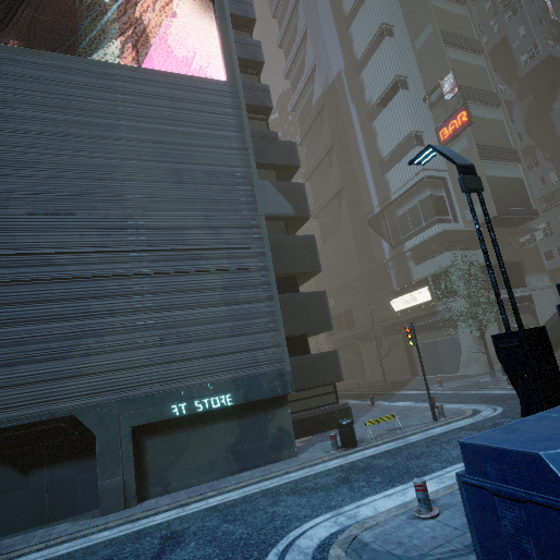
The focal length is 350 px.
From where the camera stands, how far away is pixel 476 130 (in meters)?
30.7

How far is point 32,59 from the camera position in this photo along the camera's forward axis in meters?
12.7

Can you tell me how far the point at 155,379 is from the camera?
10933 mm

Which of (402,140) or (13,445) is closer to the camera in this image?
(13,445)

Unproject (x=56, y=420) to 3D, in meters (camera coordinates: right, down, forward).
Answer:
(-6.34, 4.00, 9.94)

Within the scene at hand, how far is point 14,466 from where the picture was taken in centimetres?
983

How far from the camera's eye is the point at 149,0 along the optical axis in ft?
116

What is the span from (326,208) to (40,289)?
134 ft

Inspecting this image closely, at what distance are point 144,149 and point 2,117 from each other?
422 cm

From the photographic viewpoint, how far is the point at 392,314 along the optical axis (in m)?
35.7

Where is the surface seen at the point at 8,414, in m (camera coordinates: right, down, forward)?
(-7.31, 3.65, 9.50)

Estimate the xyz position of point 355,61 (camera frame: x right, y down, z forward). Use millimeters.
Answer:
(8353, -23782, 39108)

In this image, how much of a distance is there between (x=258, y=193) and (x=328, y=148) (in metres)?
34.9

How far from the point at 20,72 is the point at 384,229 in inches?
1240

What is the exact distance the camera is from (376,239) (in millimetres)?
37349

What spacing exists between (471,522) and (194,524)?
6593mm

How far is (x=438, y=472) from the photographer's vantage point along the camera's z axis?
8.17 m

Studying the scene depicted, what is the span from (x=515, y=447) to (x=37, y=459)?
39.5ft

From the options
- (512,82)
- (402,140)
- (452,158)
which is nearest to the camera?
(452,158)

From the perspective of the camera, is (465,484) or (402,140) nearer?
(465,484)

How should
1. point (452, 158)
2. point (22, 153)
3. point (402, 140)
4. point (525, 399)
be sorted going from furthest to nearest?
1. point (402, 140)
2. point (22, 153)
3. point (452, 158)
4. point (525, 399)

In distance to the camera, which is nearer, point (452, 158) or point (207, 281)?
point (452, 158)

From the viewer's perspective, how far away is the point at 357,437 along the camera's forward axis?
42.9 ft
